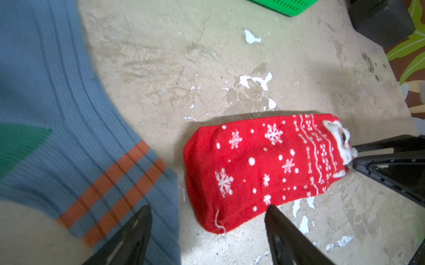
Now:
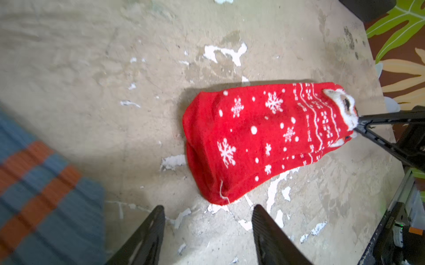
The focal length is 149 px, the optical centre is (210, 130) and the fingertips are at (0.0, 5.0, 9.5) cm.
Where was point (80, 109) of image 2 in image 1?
[161, 121]
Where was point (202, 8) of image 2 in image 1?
[238, 48]
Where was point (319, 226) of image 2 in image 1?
[345, 239]
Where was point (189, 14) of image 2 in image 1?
[229, 53]
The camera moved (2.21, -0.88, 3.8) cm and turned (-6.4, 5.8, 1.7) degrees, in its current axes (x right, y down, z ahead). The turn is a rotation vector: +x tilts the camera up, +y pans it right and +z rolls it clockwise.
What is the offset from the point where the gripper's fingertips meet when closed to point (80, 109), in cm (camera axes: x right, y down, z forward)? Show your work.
In image 1: (161, 121)
Lens distortion: small
With the camera's turn undone = (161, 121) rotated by (6.4, -5.8, -1.7) degrees = (142, 105)
Disparity in x = 142 − 80 = 62 px
Pixels from centre = 142 − 210 = -68 px
Depth = (focal length × move right − pixels from centre × move ahead) / disparity = (149 × 2.21 − (-68) × 3.8) / 62 = (329.29 − (-258.4)) / 62 = 587.69 / 62 = 9.5 cm
Right of the camera = (x − centre x) × depth / focal length = (80 − 210) × 9.5 / 149 = -8.3 cm
Down from the camera = (y − centre y) × depth / focal length = (109 − 130) × 9.5 / 149 = -1.3 cm
Offset = (right, down, depth) − fingertips = (-8.3, -1.3, 9.5) − (0.0, 5.0, 9.5) = (-8.3, -6.3, 0.0) cm
Is that point where the fingertips would close? no
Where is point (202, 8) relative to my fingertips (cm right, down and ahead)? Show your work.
In image 1: (238, 48)
Lens distortion: small
With the camera's turn undone = (238, 48) rotated by (6.4, -5.8, -1.7) degrees = (221, 25)
Disparity in x = 221 − 202 = 19 px
Pixels from centre = 221 − 210 = 11 px
Depth = (focal length × move right − pixels from centre × move ahead) / disparity = (149 × 2.21 − 11 × 3.8) / 19 = (329.29 − 41.8) / 19 = 287.49 / 19 = 15.1 cm
Right of the camera ≈ -0.9 cm
Down from the camera ≈ -11.6 cm
Offset = (right, down, depth) − fingertips = (-0.9, -11.6, 15.1) − (0.0, 5.0, 9.5) = (-0.9, -16.6, 5.6) cm
Is that point where the fingertips would close? no
